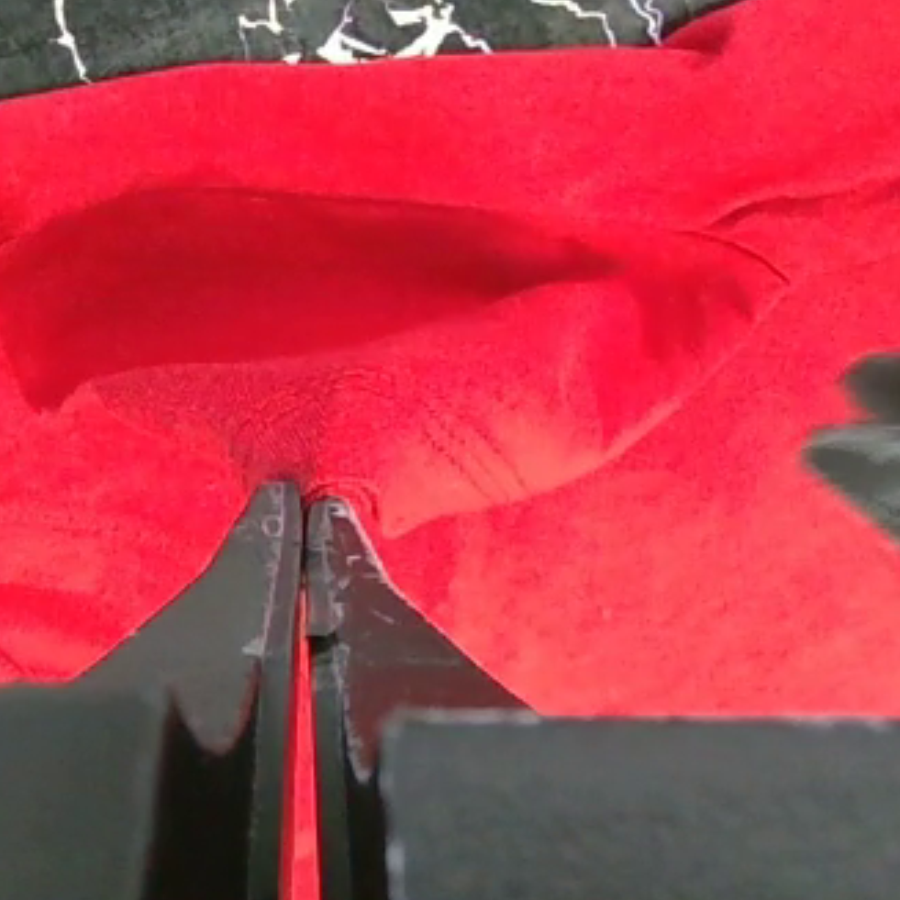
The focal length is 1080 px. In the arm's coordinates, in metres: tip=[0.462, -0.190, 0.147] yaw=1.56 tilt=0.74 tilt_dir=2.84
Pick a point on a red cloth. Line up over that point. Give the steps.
Red cloth: at (546, 306)
Spot straight below the gripper: (182, 369)
Offset right in the picture ≈ 0.081 m
Offset up in the picture ≈ 0.019 m
Picture right, in the arm's axes = (cos(yaw), sin(yaw)) = (cos(1.56), sin(1.56)) = (0.011, 1.000)
Picture up, in the arm's axes = (-sin(yaw), cos(yaw)) = (-1.000, 0.011)
Move = offset right * picture right + offset up * picture up = 0.081 * (0.011, 1.000) + 0.019 * (-1.000, 0.011) = (-0.018, 0.081) m
Goal = tip + move = (0.462, -0.190) + (-0.018, 0.081) = (0.444, -0.109) m
Length of the move = sqrt((-0.018)^2 + 0.081^2) = 0.083 m
Lined up already (within 0.02 m)? 0.083 >= 0.02, so no
